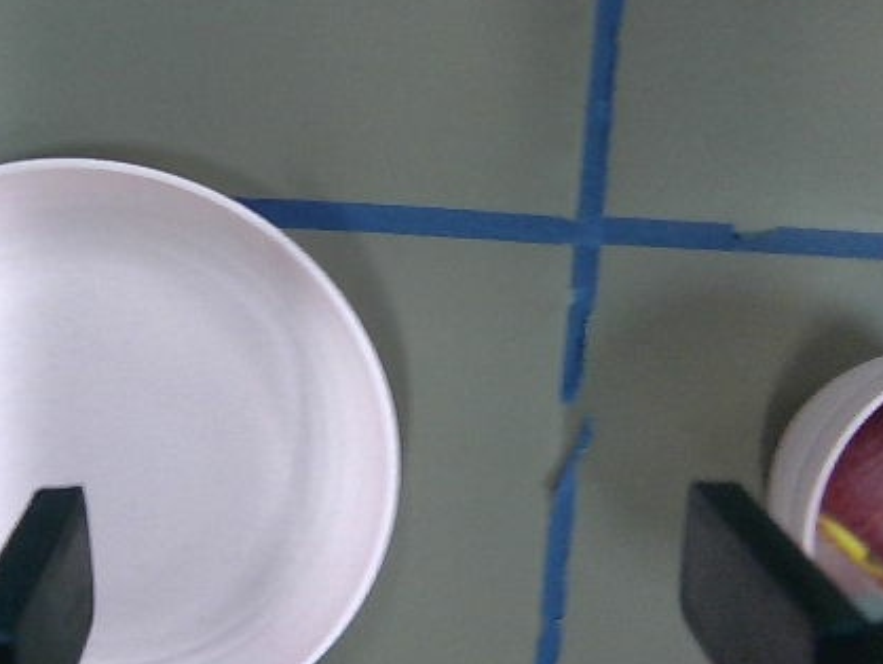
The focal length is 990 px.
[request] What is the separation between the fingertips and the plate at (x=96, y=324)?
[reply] ~7.5 inches.
